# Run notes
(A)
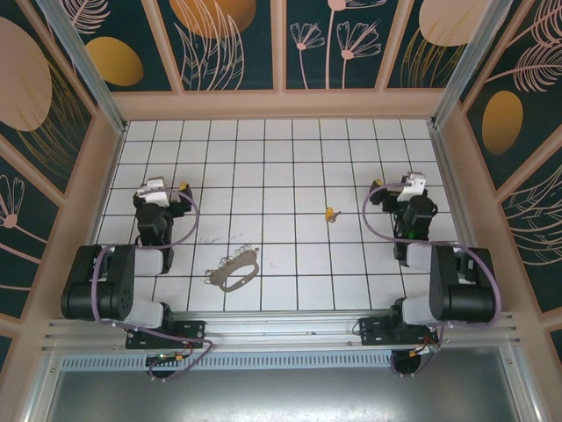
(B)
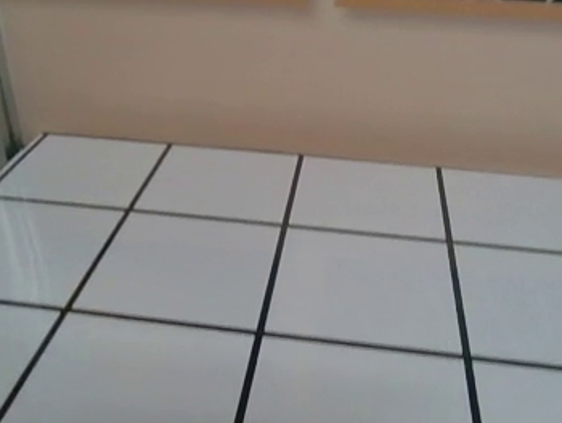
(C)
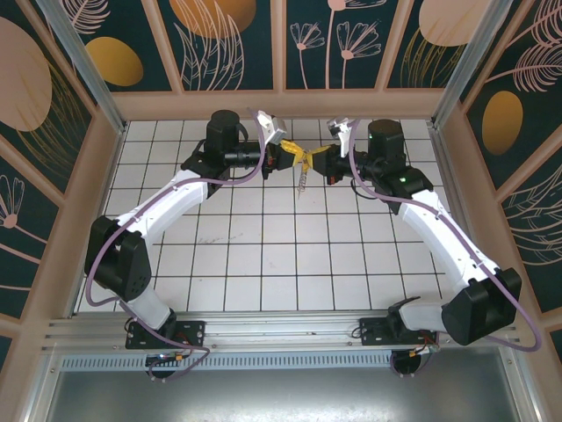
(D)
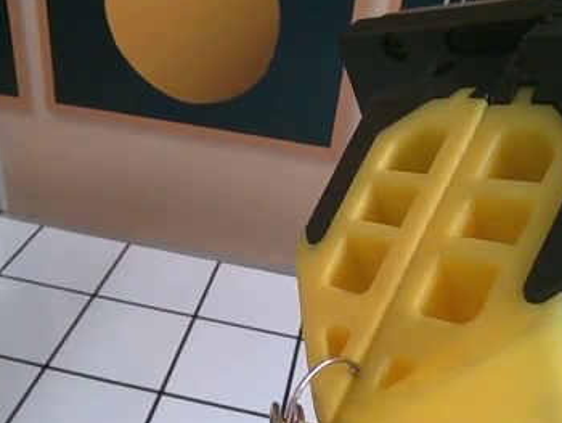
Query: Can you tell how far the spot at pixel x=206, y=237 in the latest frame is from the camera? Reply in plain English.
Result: I'd say 75.5 cm.
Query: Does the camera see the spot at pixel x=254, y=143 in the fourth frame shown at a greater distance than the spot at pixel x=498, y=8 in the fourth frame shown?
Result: Yes.
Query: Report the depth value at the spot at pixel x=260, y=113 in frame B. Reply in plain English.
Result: 49.1 cm or so.
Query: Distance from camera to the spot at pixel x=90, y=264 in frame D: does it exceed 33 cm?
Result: Yes.
